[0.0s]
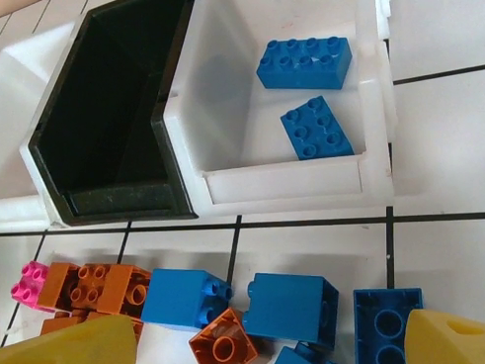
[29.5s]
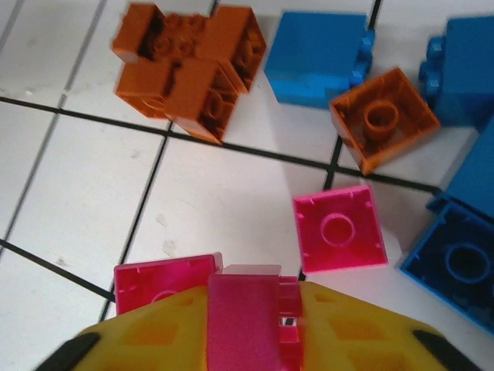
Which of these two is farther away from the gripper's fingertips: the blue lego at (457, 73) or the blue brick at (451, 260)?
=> The blue lego
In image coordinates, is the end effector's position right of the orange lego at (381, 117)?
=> Nope
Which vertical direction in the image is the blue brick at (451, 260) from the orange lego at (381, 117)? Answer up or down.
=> Down
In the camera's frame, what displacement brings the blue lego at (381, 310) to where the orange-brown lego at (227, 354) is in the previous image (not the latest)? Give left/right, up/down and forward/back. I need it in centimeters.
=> 7.6 centimetres left; 3.2 centimetres down; 2.5 centimetres forward
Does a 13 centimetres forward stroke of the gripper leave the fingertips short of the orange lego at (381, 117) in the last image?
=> Nope
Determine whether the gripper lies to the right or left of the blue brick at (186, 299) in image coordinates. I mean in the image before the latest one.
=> Right
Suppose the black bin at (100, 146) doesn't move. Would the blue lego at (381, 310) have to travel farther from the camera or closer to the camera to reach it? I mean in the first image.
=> Farther
